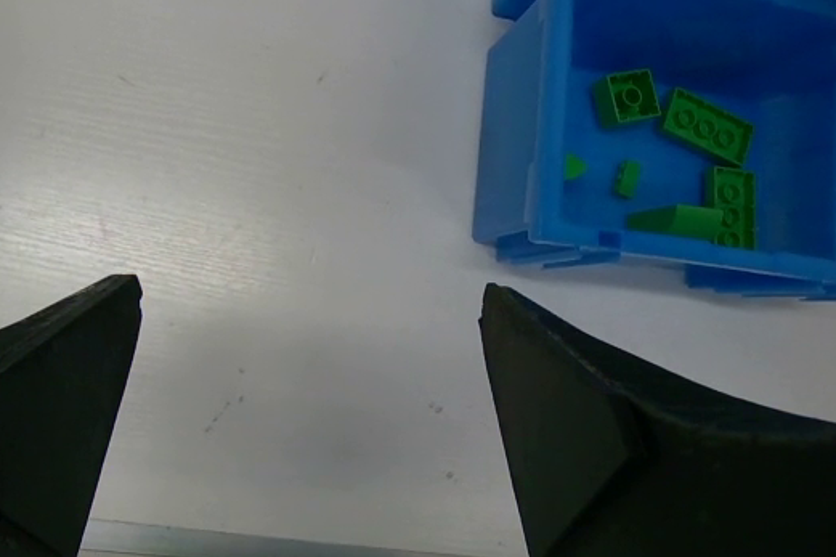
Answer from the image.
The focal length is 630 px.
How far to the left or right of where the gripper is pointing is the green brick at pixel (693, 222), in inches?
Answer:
8.6 in to the right.
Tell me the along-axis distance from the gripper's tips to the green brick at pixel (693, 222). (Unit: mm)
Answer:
154 mm.
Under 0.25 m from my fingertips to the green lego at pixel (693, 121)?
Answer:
No.
